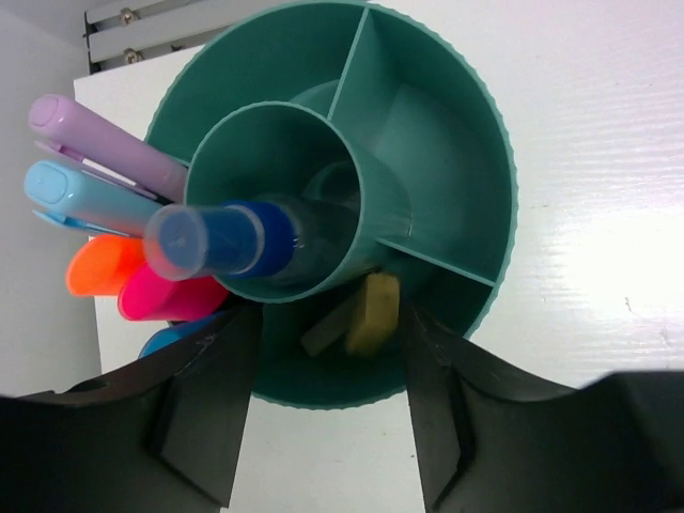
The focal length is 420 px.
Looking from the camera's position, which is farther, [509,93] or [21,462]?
[509,93]

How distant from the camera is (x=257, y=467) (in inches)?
10.64

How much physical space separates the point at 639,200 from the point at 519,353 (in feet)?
0.32

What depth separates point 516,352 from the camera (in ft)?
0.73

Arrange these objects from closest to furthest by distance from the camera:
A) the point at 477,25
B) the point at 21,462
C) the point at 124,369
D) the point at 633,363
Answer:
the point at 21,462, the point at 124,369, the point at 633,363, the point at 477,25

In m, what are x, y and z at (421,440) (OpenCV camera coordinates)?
(0.022, 0.052, 0.112)

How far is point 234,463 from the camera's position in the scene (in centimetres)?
11.8

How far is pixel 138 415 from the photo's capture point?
6.5 cm

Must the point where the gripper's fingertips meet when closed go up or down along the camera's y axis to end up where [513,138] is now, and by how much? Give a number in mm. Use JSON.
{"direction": "up", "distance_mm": 76}

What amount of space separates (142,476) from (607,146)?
235mm

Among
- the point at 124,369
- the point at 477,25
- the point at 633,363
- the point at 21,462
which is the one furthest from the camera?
the point at 477,25

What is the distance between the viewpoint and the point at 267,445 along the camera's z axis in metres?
0.27

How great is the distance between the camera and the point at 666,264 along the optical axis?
0.20 meters

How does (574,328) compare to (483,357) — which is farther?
(574,328)

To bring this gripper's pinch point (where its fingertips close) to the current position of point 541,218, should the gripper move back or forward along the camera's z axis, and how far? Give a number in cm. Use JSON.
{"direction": "forward", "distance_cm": 6.8}

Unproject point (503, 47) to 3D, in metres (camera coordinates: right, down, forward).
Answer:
(0.087, -0.108, 0.222)

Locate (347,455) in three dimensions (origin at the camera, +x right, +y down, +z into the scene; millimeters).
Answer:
(5, 124, 252)

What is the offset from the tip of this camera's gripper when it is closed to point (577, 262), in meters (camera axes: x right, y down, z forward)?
(0.128, -0.011, 0.063)

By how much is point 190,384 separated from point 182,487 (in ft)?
0.07

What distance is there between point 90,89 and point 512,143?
290 millimetres

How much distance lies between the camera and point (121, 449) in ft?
0.20

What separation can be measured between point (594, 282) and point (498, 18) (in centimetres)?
14.7

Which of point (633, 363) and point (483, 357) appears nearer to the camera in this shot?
point (483, 357)

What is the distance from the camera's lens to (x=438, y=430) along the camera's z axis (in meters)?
0.09

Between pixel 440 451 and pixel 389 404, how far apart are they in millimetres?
161

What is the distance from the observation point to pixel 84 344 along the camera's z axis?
0.37m

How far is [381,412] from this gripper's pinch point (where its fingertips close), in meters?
0.13
